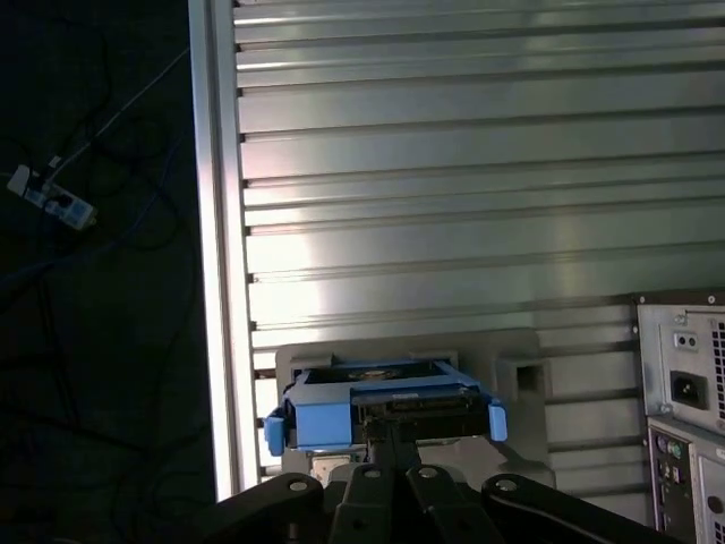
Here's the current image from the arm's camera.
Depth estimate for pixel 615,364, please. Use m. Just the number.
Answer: 0.375
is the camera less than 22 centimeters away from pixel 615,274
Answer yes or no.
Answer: No.
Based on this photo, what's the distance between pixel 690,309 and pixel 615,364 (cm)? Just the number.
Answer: 7.4
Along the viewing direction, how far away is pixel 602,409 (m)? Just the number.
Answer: 0.373
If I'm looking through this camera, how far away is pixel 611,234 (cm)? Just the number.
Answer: 38.0
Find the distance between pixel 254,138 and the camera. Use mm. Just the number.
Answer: 379
